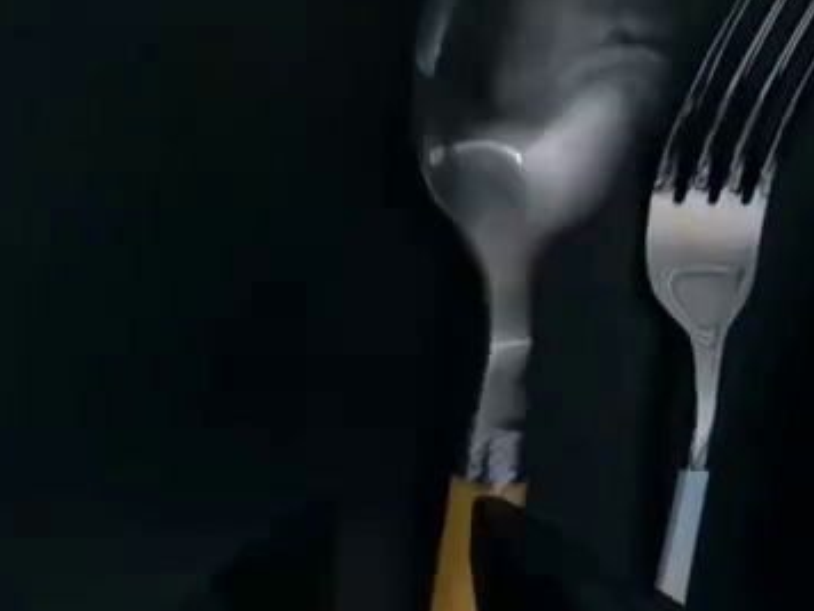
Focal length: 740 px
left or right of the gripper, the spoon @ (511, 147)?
right
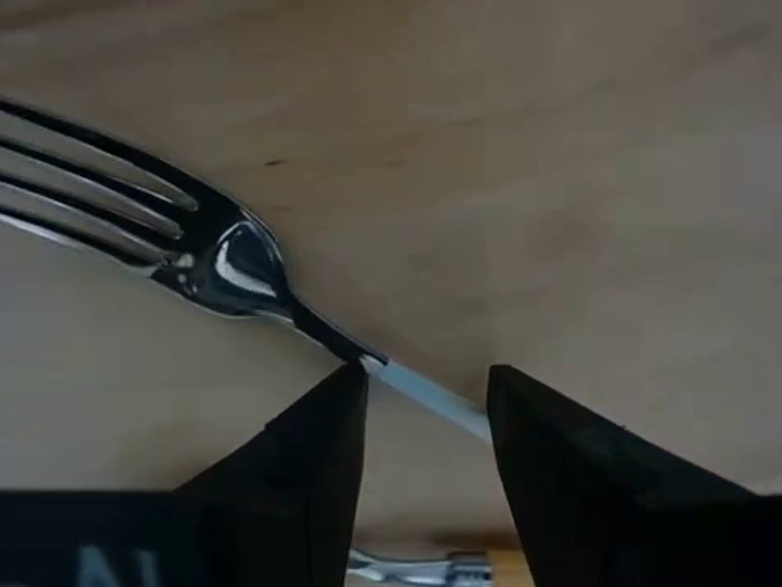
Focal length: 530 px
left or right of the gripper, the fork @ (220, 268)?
left
